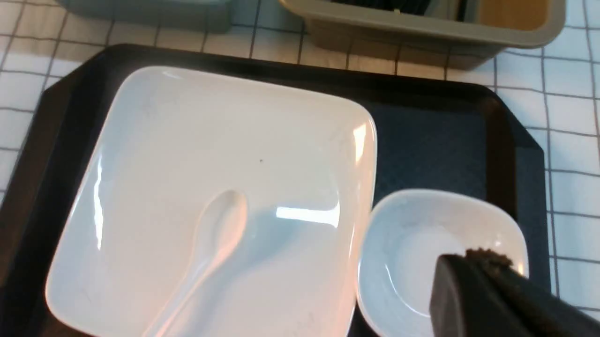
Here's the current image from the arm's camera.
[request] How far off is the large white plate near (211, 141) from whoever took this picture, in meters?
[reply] Close to 0.39 meters.
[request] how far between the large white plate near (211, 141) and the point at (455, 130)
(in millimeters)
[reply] Roughly 224 millimeters.
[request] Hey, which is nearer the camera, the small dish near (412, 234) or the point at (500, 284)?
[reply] The point at (500, 284), I think.
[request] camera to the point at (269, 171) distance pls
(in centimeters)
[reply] Looks like 38 centimeters.
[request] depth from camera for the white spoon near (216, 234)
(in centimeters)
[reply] Approximately 35 centimeters.
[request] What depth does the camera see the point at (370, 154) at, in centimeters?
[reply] Around 37 centimeters.
